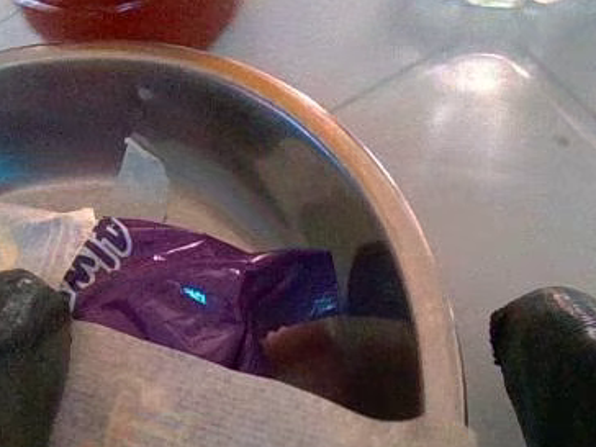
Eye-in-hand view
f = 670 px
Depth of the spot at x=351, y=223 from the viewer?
12.0 cm from the camera.
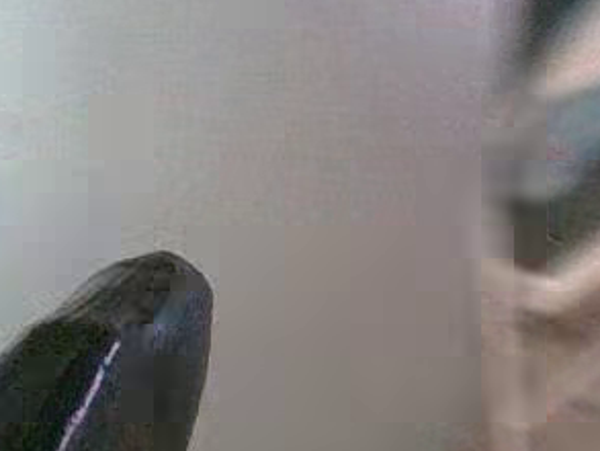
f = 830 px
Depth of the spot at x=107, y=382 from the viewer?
7.3 cm from the camera.
